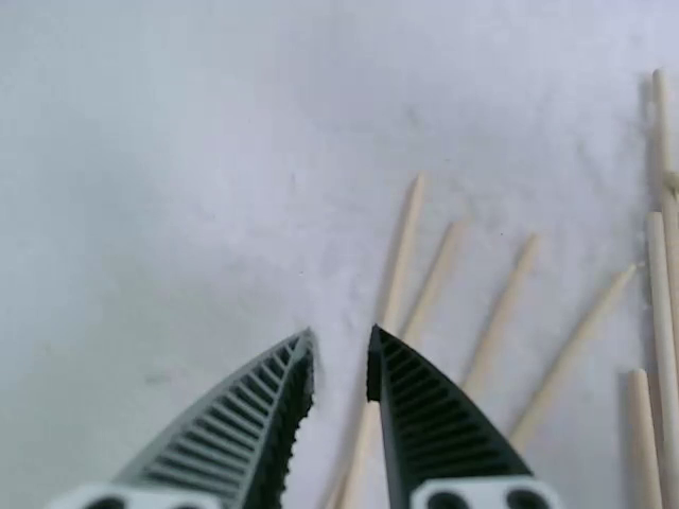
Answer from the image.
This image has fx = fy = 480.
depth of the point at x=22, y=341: 7.9 in.
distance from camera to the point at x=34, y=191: 8.1 in.
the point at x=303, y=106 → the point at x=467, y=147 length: 2.6 in.
